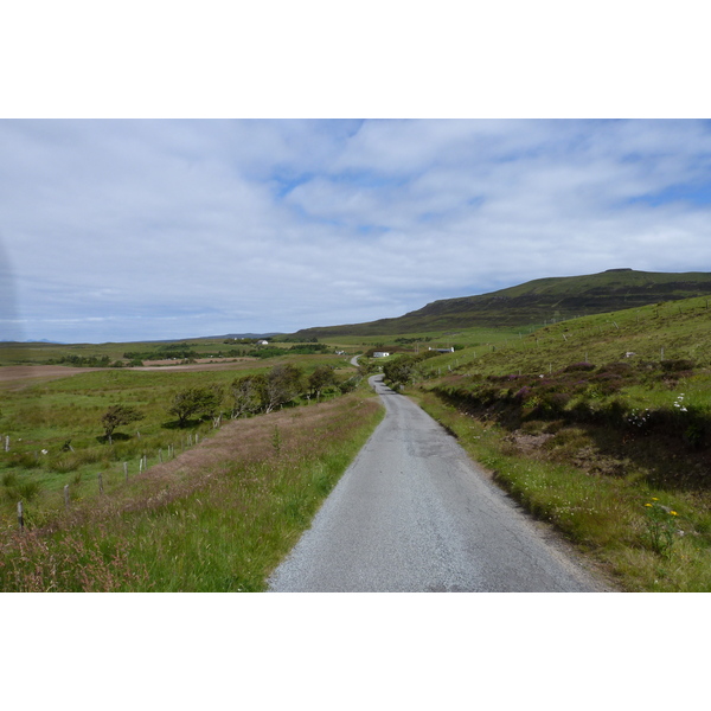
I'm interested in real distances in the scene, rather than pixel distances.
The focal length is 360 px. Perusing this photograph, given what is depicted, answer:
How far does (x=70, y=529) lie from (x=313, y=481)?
575 cm

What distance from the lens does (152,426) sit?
44.1 meters

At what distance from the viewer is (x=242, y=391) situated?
56688 millimetres

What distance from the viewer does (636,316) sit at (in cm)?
6612

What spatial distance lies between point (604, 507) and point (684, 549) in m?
1.81

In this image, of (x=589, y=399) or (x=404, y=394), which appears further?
(x=404, y=394)

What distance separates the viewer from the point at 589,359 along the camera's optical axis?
32.9m

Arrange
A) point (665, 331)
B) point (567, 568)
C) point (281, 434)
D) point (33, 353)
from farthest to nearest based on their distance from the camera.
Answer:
point (665, 331), point (281, 434), point (567, 568), point (33, 353)

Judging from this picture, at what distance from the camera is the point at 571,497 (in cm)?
883

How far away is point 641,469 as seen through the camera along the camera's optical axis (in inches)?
393

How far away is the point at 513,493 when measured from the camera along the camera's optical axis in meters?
10.6

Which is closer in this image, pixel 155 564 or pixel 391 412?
pixel 155 564

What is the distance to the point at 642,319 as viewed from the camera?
6147 cm

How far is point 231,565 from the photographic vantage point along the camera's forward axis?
18.1 ft

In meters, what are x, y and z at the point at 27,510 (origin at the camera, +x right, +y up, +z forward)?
(-11.36, -5.36, 12.44)

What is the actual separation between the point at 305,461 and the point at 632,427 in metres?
11.2

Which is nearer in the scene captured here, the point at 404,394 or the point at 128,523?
the point at 128,523

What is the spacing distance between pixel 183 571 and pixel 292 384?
196 feet

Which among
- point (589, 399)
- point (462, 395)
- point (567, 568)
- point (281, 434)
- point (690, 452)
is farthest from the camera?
point (462, 395)

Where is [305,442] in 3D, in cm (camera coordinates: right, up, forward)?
(-236, -407, 1678)

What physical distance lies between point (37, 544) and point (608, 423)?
16.2 meters

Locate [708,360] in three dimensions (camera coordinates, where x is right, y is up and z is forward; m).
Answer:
(16.77, -0.25, 17.06)

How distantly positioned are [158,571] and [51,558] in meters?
1.34
